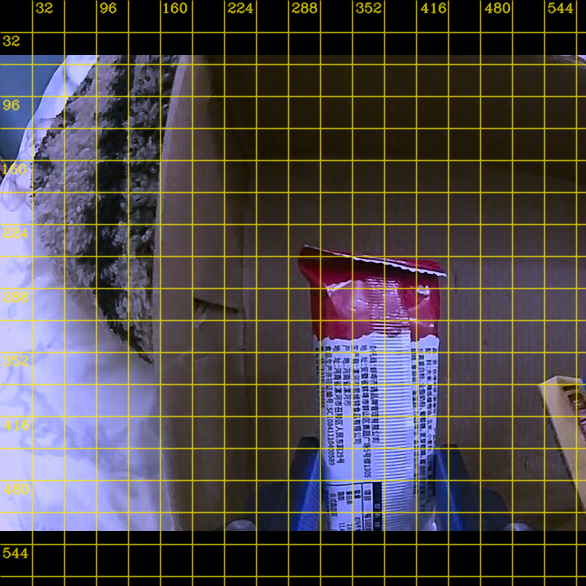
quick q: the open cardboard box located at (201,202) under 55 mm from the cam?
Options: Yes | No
No
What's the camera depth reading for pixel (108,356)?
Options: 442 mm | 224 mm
224 mm
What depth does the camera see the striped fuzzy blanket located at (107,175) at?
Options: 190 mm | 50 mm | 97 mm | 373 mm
190 mm
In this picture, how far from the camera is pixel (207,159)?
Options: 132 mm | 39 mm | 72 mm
132 mm
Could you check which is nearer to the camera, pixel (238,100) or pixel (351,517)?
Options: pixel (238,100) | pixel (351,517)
pixel (351,517)
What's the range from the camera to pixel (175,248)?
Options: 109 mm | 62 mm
109 mm
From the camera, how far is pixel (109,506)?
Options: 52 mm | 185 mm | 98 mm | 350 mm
185 mm
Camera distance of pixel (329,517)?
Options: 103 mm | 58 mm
103 mm
